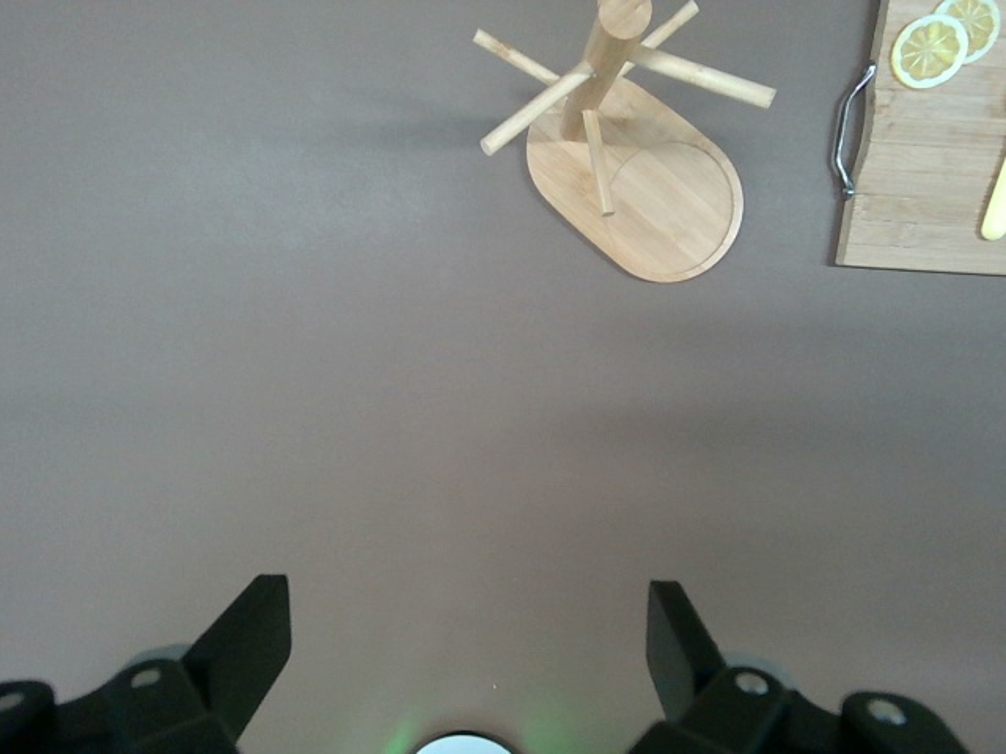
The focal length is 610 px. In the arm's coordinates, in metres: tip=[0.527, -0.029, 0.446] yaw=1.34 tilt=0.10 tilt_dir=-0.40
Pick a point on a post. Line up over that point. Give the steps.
Post: pixel (602, 54)
Where the gripper would land: (504, 363)
Gap right in the image ≈ 0.060 m
Gap up in the image ≈ 0.199 m
Image right, in the arm's axes = (cos(yaw), sin(yaw)) = (cos(1.34), sin(1.34)) = (0.229, 0.973)
Image up, in the arm's axes = (-sin(yaw), cos(yaw)) = (-0.973, 0.229)
Move = gap right · image right + gap up · image up = 0.060 · (0.229, 0.973) + 0.199 · (-0.973, 0.229) = (-0.180, 0.104) m
Target = tip + move = (0.527, -0.029) + (-0.180, 0.104) = (0.347, 0.075) m
Length of the move = √((-0.180)² + 0.104²) = 0.208 m
Lined up before the move (within 0.02 m)? 0.208 ≥ 0.02, so no
